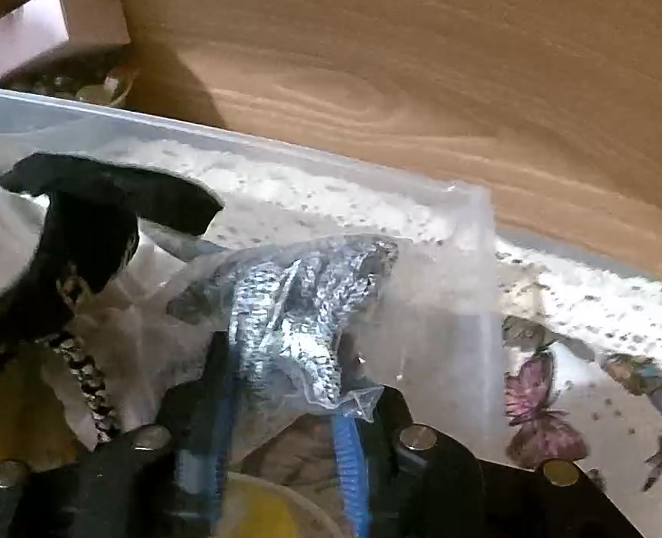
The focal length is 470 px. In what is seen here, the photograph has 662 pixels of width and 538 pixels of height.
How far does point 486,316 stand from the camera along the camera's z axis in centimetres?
12.6

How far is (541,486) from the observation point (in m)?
0.072

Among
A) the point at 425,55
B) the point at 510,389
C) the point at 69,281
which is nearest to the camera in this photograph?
the point at 69,281

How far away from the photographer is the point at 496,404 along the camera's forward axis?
0.108 meters

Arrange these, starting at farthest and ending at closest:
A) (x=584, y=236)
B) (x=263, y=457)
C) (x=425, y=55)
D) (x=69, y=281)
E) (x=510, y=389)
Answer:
1. (x=584, y=236)
2. (x=425, y=55)
3. (x=510, y=389)
4. (x=263, y=457)
5. (x=69, y=281)

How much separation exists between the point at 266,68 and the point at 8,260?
0.225m

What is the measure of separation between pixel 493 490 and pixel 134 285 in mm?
109

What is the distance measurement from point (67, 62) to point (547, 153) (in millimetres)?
299

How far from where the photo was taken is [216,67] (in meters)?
0.273

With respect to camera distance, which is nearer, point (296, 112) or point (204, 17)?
point (204, 17)

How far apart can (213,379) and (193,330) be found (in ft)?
0.103

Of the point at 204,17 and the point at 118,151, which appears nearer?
the point at 118,151

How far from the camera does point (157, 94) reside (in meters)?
0.290

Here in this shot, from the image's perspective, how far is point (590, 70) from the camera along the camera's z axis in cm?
23.2

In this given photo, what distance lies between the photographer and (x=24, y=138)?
178mm

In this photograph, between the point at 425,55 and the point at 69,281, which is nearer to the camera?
the point at 69,281

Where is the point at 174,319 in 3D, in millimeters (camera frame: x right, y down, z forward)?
(-43, 14, 125)

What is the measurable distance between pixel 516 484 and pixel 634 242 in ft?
0.991

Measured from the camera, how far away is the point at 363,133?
29.0 cm

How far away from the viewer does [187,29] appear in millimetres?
256

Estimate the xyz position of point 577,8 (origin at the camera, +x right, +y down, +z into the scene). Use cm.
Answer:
(14.4, -14.1, 20.9)

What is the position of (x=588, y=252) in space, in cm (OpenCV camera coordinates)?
(18.9, -0.9, 30.9)
